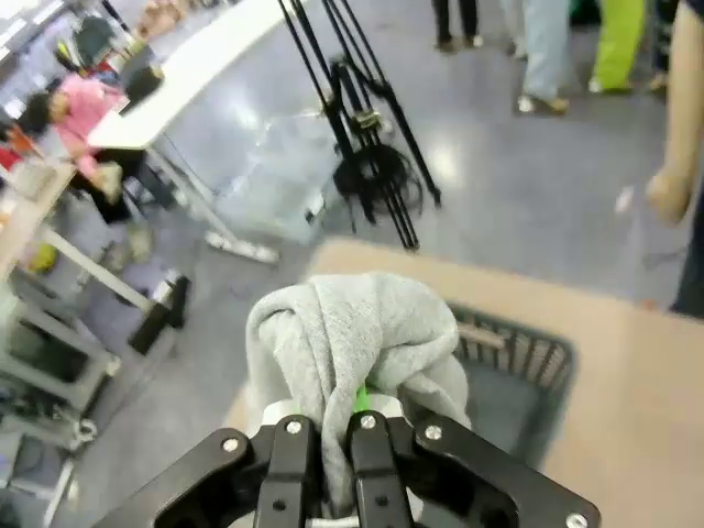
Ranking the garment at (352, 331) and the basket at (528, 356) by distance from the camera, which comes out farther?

basket

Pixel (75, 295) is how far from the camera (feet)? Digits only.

7.7

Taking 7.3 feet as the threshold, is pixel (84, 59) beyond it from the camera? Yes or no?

Yes.

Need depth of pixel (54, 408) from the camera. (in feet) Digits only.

5.1

